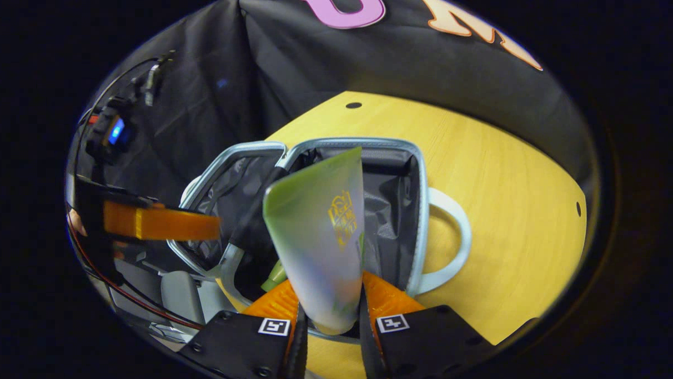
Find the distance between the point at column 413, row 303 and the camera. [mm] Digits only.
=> 78
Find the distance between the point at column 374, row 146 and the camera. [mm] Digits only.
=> 289
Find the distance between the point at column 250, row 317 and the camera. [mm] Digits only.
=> 59
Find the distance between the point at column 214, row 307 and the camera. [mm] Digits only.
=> 749
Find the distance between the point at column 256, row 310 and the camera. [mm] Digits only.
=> 71
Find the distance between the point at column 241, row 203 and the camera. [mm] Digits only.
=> 294
